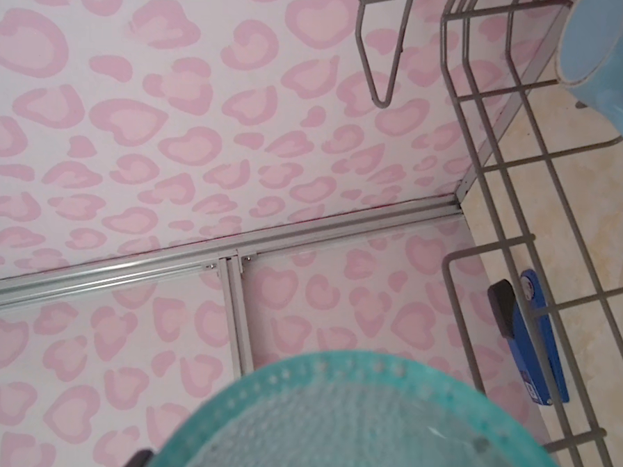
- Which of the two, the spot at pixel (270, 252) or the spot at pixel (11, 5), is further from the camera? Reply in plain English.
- Given the spot at pixel (270, 252) and the spot at pixel (11, 5), the farther one from the lens is the spot at pixel (270, 252).
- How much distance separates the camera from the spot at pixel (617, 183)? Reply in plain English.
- The depth of the spot at pixel (617, 183) is 16.7 inches.
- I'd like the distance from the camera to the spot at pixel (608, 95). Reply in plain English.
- From the viewpoint of this photo, the spot at pixel (608, 95) is 8.8 inches away.
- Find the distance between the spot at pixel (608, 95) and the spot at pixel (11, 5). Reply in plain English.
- The spot at pixel (608, 95) and the spot at pixel (11, 5) are 16.8 inches apart.
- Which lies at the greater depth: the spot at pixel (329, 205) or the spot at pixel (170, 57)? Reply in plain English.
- Of the spot at pixel (329, 205) and the spot at pixel (170, 57), the more distant from the viewpoint is the spot at pixel (329, 205).
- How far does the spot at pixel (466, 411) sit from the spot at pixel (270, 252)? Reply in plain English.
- The straight-line distance between the spot at pixel (270, 252) and the spot at pixel (466, 411) is 28.6 inches.
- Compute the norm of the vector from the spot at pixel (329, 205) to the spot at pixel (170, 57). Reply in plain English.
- The 3D distance between the spot at pixel (329, 205) and the spot at pixel (170, 57) comes to 14.6 inches.
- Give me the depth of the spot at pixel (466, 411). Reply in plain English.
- In this image, the depth of the spot at pixel (466, 411) is roughly 2.8 inches.
